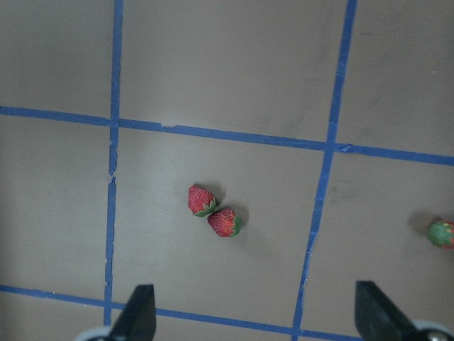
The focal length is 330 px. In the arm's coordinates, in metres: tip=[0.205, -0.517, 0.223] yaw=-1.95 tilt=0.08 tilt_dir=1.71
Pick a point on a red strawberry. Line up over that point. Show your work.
Red strawberry: at (224, 222)
Where the gripper would land: (253, 193)
Gap right in the image ≈ -0.032 m
Gap up in the image ≈ -0.027 m
Image right, in the arm's axes = (cos(yaw), sin(yaw)) = (cos(-1.95), sin(-1.95)) = (-0.370, -0.929)
Image up, in the arm's axes = (-sin(yaw), cos(yaw)) = (0.929, -0.370)
Move = gap right · image right + gap up · image up = -0.032 · (-0.370, -0.929) + (-0.027) · (0.929, -0.370) = (-0.013, 0.040) m
Target = tip + move = (0.205, -0.517) + (-0.013, 0.040) = (0.192, -0.477) m
Length of the move = √((-0.013)² + 0.040²) = 0.042 m
Already lined up (within 0.02 m)? 0.042 ≥ 0.02, so no
